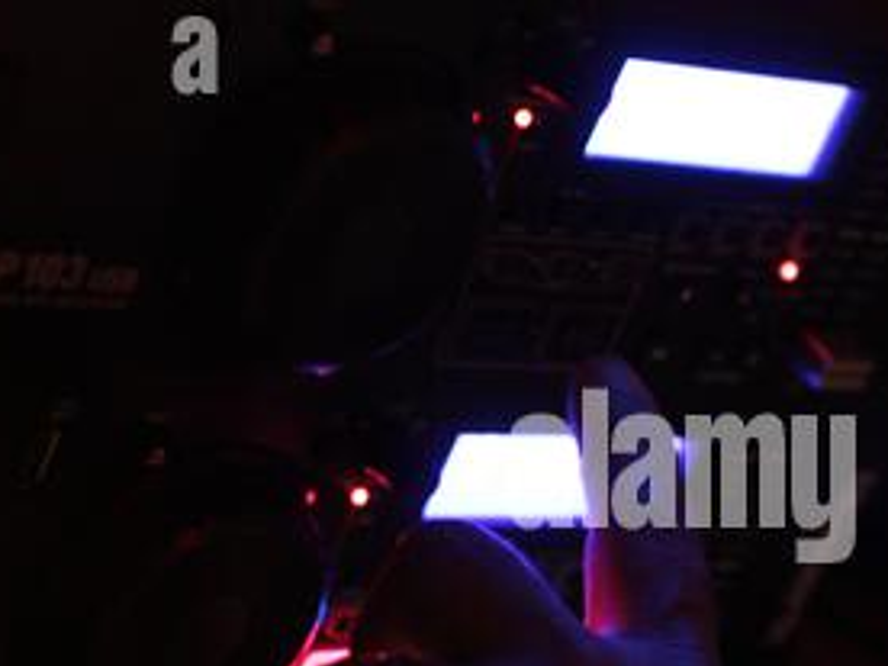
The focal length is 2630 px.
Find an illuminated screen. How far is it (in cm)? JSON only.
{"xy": [719, 120], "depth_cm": 70.6}
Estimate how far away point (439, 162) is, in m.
0.624
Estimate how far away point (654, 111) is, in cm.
69.3
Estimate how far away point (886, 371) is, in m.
0.809
